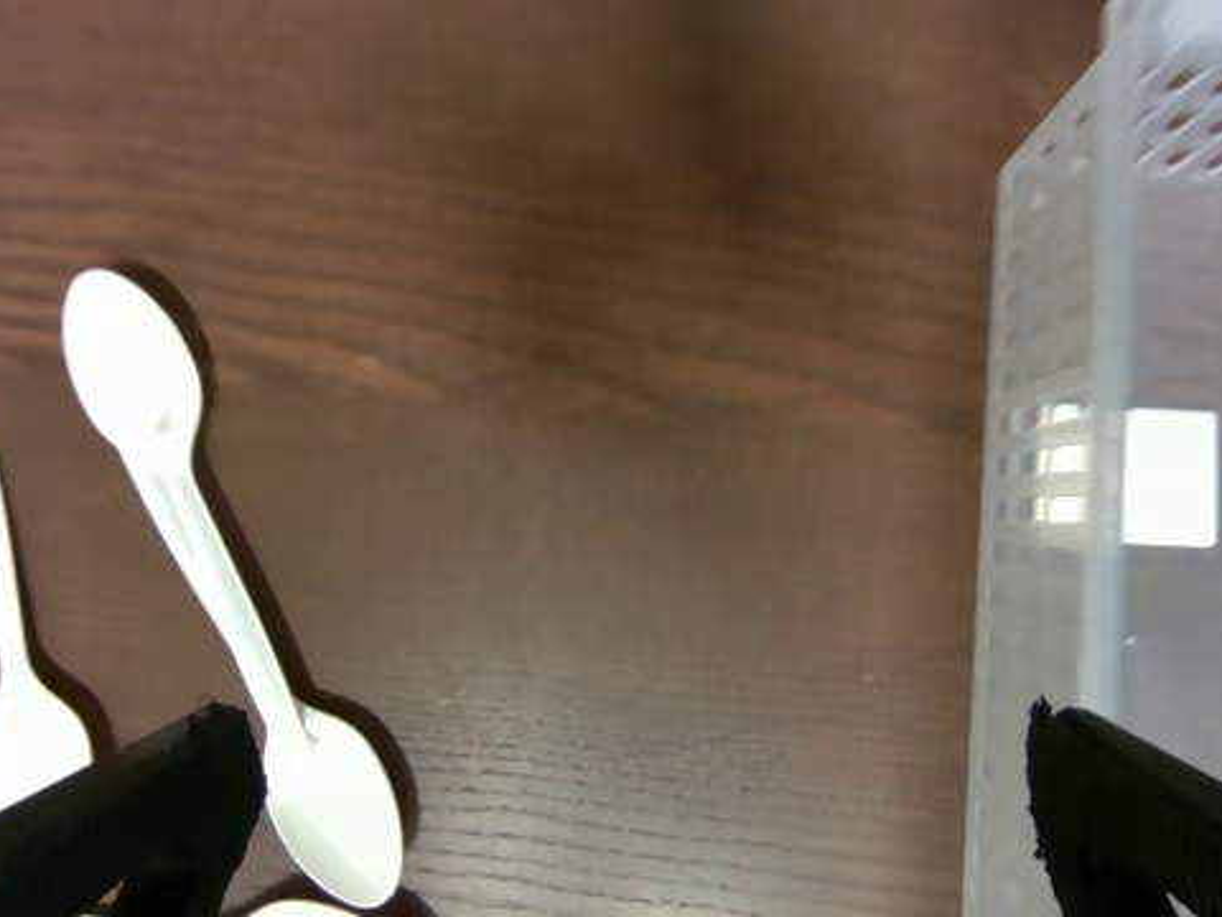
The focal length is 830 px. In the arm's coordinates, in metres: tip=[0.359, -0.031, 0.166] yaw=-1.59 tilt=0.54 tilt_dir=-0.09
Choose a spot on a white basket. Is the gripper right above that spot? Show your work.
White basket: at (1215, 520)
Going straight down, the gripper lands at: (607, 608)
Error right in the image: about 0.205 m
Error up in the image: about 0.030 m
Image right, in the arm's axes = (cos(yaw), sin(yaw)) = (cos(-1.59), sin(-1.59)) = (-0.019, -1.000)
Image up, in the arm's axes = (-sin(yaw), cos(yaw)) = (1.000, -0.019)
Move = error right * image right + error up * image up = 0.205 * (-0.019, -1.000) + 0.030 * (1.000, -0.019) = (0.026, -0.206) m
Target = tip + move = (0.359, -0.031) + (0.026, -0.206) = (0.385, -0.237) m
Length of the move = sqrt(0.026^2 + (-0.206)^2) = 0.208 m
Lined up (within 0.02 m)? 0.208 >= 0.02, so no
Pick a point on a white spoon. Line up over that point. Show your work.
White spoon: at (332, 803)
Going straight down, the gripper lands at: (607, 608)
Error right in the image: about -0.087 m
Error up in the image: about -0.062 m
Image right, in the arm's axes = (cos(yaw), sin(yaw)) = (cos(-1.59), sin(-1.59)) = (-0.019, -1.000)
Image up, in the arm's axes = (-sin(yaw), cos(yaw)) = (1.000, -0.019)
Move = error right * image right + error up * image up = -0.087 * (-0.019, -1.000) + (-0.062) * (1.000, -0.019) = (-0.060, 0.088) m
Target = tip + move = (0.359, -0.031) + (-0.060, 0.088) = (0.299, 0.057) m
Length of the move = sqrt((-0.060)^2 + 0.088^2) = 0.107 m
Lined up before moving (within 0.02 m)? 0.107 >= 0.02, so no
